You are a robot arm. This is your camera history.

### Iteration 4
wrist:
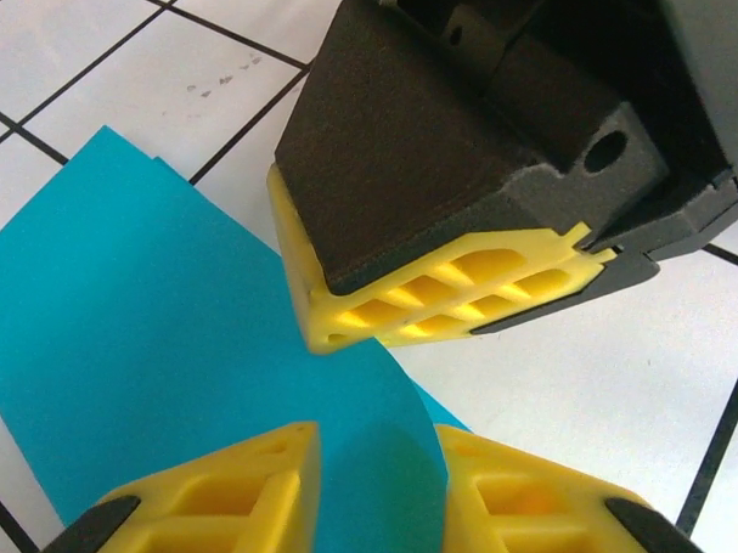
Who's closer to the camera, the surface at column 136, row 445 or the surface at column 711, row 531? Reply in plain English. Of the surface at column 136, row 445 and the surface at column 711, row 531, nearest the camera position is the surface at column 711, row 531.

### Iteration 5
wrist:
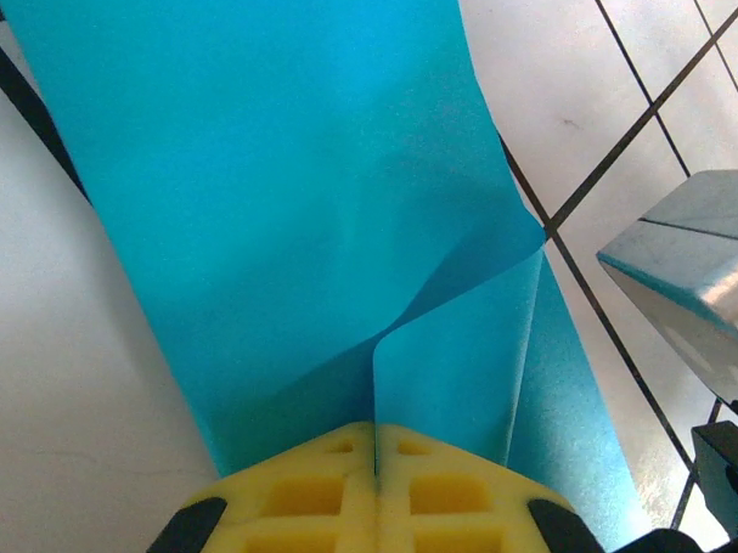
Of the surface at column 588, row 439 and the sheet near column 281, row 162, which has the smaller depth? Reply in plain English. Of the two, the surface at column 588, row 439 and the sheet near column 281, row 162, the one nearest the camera is the sheet near column 281, row 162.

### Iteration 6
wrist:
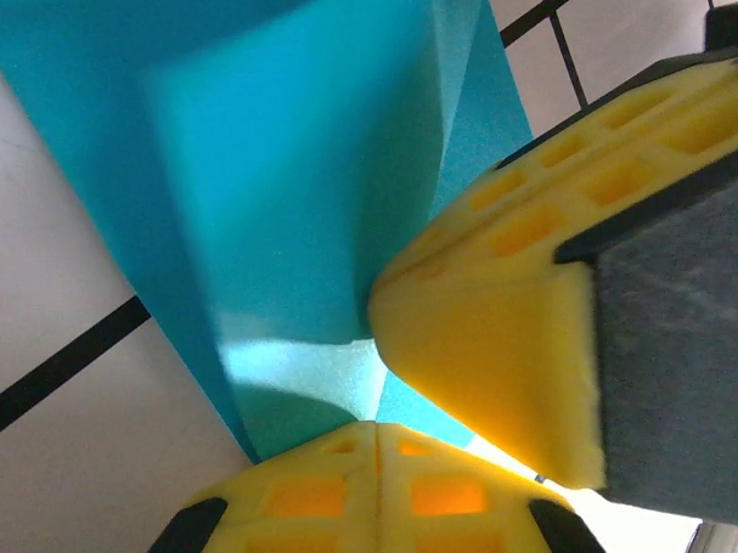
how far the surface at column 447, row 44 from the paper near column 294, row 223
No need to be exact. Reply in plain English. The distance separating the surface at column 447, row 44 and the paper near column 294, row 223 is roughly 56 mm.
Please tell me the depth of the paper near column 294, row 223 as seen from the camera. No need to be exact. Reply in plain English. Looking through the camera, the paper near column 294, row 223 is about 75 mm away.

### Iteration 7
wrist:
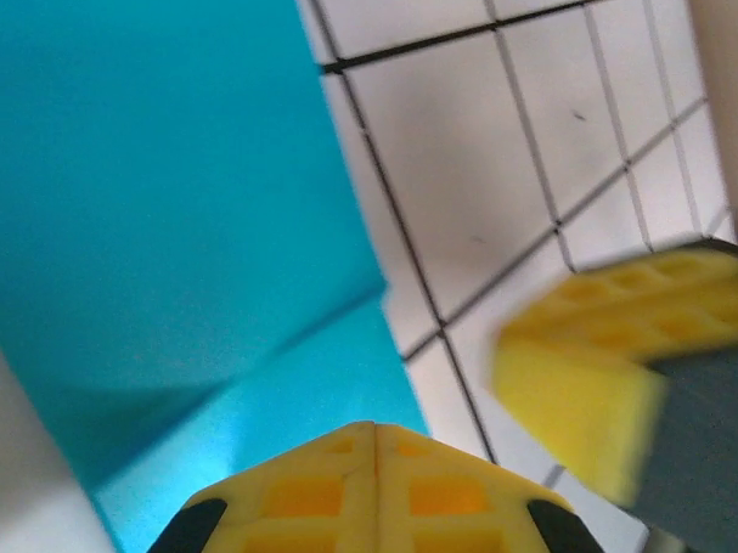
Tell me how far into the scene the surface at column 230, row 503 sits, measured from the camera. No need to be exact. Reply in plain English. The range from the camera to the surface at column 230, row 503 is 63 mm.
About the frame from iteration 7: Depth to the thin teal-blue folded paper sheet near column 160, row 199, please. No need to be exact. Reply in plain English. The thin teal-blue folded paper sheet near column 160, row 199 appears at a camera distance of 117 mm.
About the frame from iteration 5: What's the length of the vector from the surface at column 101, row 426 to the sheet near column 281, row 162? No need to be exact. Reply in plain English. The surface at column 101, row 426 and the sheet near column 281, row 162 sit about 56 mm from each other.
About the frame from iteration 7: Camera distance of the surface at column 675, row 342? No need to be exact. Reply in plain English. The surface at column 675, row 342 appears at a camera distance of 97 mm.
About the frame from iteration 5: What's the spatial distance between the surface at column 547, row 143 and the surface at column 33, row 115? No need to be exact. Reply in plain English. The vector from the surface at column 547, row 143 to the surface at column 33, row 115 has a length of 137 mm.
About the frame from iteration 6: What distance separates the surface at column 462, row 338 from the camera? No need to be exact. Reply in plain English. Looking through the camera, the surface at column 462, row 338 is about 66 mm away.
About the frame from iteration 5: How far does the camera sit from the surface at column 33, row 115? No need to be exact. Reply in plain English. The surface at column 33, row 115 has a depth from the camera of 77 mm.
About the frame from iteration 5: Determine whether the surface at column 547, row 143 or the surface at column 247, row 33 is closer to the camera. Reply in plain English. Of the surface at column 547, row 143 and the surface at column 247, row 33, nearest the camera position is the surface at column 247, row 33.
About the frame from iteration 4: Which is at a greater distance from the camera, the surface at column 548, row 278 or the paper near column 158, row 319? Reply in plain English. When the surface at column 548, row 278 and the paper near column 158, row 319 are compared by camera distance, the farther is the paper near column 158, row 319.
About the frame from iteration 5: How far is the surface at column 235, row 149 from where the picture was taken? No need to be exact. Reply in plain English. The surface at column 235, row 149 is at a depth of 88 mm.
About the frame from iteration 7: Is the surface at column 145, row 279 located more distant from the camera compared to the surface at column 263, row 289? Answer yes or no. no
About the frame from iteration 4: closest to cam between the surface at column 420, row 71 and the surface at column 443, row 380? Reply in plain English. Between the surface at column 420, row 71 and the surface at column 443, row 380, the one that comes first in depth is the surface at column 420, row 71.
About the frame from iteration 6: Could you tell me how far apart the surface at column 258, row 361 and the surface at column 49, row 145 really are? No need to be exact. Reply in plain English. Measured in 3D, the distance from the surface at column 258, row 361 to the surface at column 49, row 145 is 41 mm.
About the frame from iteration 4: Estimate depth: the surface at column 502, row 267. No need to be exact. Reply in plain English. The camera depth at the surface at column 502, row 267 is 73 mm.
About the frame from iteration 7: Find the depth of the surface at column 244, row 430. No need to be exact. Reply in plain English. The distance between the lens and the surface at column 244, row 430 is 129 mm.
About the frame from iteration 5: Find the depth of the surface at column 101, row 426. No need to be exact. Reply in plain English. The photo places the surface at column 101, row 426 at a depth of 75 mm.
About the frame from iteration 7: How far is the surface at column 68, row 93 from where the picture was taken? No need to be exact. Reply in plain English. In camera coordinates, the surface at column 68, row 93 has a depth of 104 mm.
